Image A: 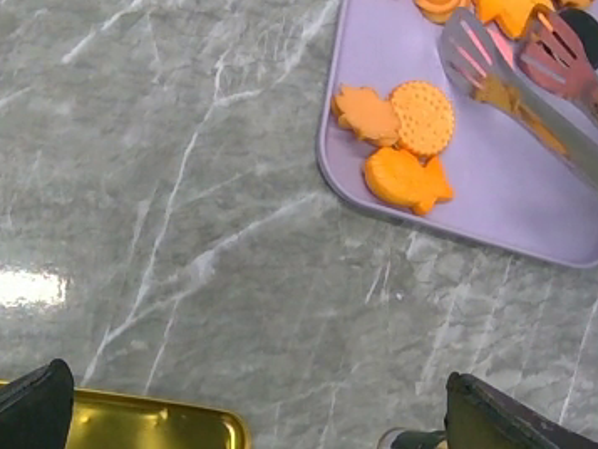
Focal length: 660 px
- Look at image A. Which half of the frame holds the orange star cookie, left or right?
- Right
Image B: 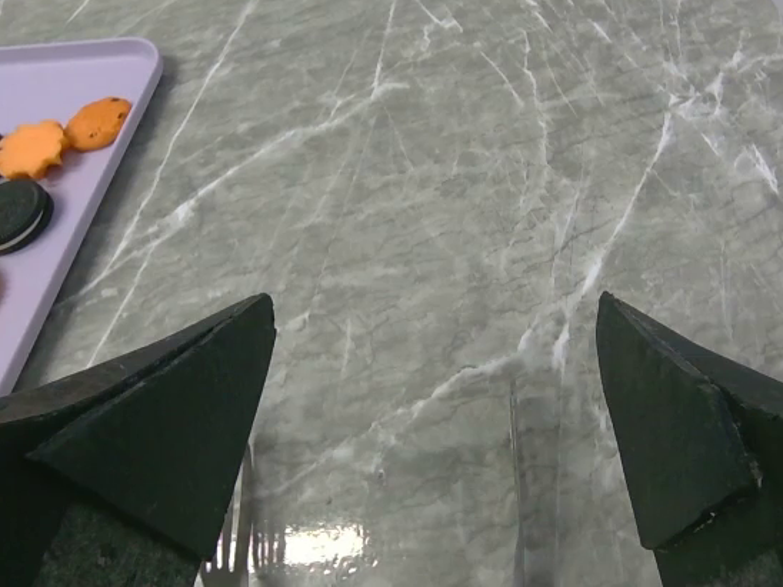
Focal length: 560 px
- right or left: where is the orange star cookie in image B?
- Left
